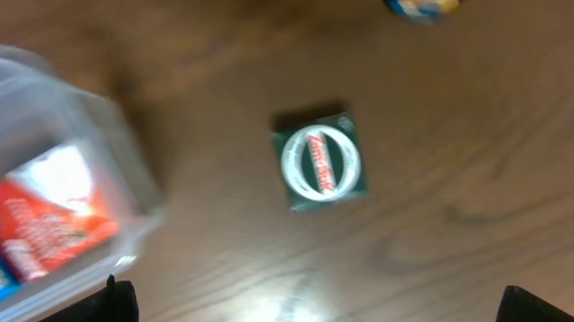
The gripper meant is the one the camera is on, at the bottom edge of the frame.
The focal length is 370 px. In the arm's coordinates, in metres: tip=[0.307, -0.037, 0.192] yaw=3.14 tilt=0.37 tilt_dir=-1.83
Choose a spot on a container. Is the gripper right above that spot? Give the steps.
Container: at (26, 113)
Where the gripper would land: (293, 210)
Error right in the picture ≈ -0.205 m
Error up in the picture ≈ 0.073 m
Picture right, in the arm's axes = (cos(yaw), sin(yaw)) = (cos(3.14), sin(3.14)) = (-1.000, 0.002)
Picture up, in the arm's axes = (-sin(yaw), cos(yaw)) = (-0.002, -1.000)
Move = error right × picture right + error up × picture up = -0.205 × (-1.000, 0.002) + 0.073 × (-0.002, -1.000) = (0.205, -0.073) m
Goal = tip + move = (0.307, -0.037) + (0.205, -0.073) = (0.512, -0.110) m
Length of the move = √(0.205² + (-0.073)²) = 0.218 m
Lined up (within 0.02 m)? 0.218 ≥ 0.02, so no
